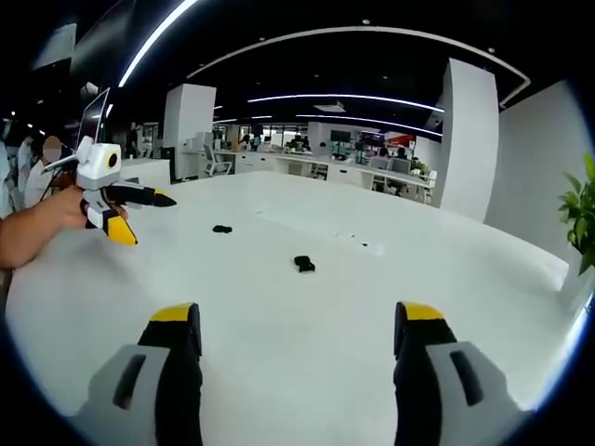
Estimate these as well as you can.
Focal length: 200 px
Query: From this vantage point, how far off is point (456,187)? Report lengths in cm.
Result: roughly 149.9 cm
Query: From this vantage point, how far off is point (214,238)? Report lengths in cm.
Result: roughly 29.2 cm
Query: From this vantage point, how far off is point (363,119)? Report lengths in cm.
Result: roughly 431.9 cm
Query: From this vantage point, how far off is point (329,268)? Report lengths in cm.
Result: roughly 24.6 cm
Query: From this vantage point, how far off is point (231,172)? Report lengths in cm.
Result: roughly 302.9 cm
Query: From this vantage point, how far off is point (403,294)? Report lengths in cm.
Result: roughly 20.0 cm
